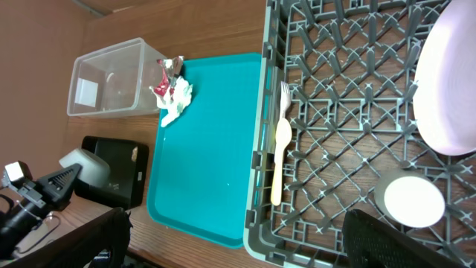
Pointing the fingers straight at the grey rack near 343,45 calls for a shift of 19 cm right and 4 cm up.
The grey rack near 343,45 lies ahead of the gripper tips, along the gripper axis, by 39 cm.
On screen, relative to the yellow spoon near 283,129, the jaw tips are lower.
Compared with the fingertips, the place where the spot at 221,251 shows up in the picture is lower.
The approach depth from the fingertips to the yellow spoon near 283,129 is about 32 cm.
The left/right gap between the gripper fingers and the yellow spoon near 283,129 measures 8 cm right.
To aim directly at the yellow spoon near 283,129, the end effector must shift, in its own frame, down.
